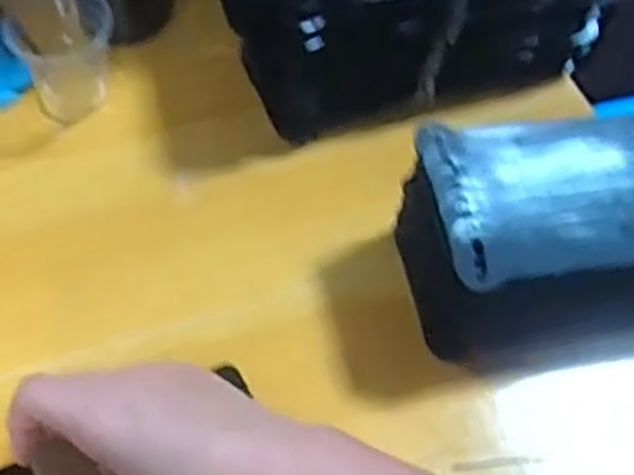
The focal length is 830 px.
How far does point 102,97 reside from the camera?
53.8 cm

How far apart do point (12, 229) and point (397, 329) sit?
235 mm

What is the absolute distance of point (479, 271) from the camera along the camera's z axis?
401 mm

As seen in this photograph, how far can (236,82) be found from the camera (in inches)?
21.83

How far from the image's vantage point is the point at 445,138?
43.4 centimetres

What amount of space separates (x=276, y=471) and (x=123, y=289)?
183 mm

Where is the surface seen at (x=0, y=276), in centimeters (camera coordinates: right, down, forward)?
(-18.7, 2.3, 46.7)

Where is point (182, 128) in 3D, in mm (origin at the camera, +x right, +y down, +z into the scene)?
(-89, -70, 534)

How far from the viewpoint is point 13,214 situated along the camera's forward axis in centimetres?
49.2

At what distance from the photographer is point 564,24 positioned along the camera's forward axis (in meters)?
0.558

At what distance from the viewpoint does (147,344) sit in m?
0.459

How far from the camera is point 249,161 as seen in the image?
51.7 cm

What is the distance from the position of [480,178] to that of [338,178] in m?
0.102

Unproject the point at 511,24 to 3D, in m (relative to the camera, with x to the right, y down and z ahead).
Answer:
(0.116, -0.132, 0.543)

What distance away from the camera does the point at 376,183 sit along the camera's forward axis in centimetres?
48.9
